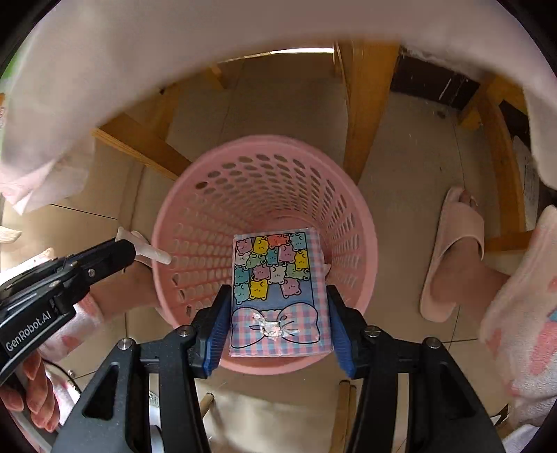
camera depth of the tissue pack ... 11.1 cm
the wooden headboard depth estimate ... Not in frame
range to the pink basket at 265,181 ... 28.6 cm
